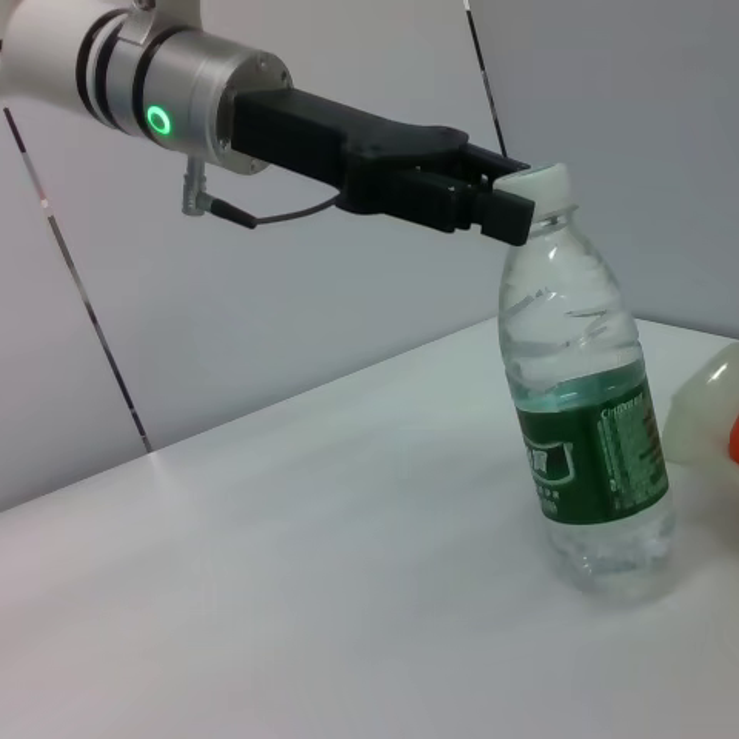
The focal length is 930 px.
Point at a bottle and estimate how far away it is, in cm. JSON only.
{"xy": [570, 345], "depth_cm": 41.2}
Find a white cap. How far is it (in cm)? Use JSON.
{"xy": [547, 185], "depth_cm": 39.3}
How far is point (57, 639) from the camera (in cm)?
53.6
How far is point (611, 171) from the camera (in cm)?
76.9
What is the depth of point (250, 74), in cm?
41.1
